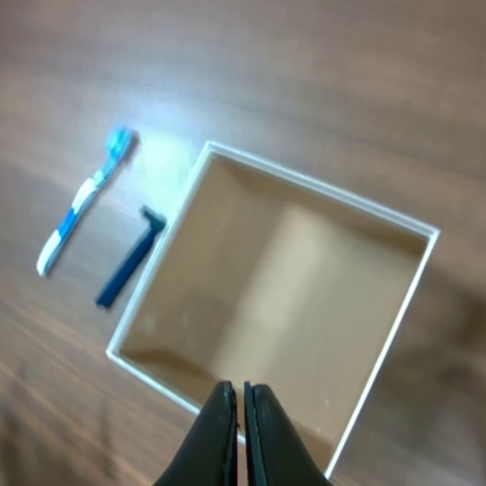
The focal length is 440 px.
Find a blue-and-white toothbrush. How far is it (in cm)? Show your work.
Position in the image: (122, 139)
Edge pixels: (41, 274), (127, 129)
Span in the image = sqrt((127 - 41)**2 + (274 - 129)**2) = 169 px
Actual span ~ 18.8 cm
Distance from the camera = focal length * actual span / span in the image = 440 * 18.8 / 169 = 48.9 cm
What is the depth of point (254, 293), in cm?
41.9
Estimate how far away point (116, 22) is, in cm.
52.9
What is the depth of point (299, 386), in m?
0.39
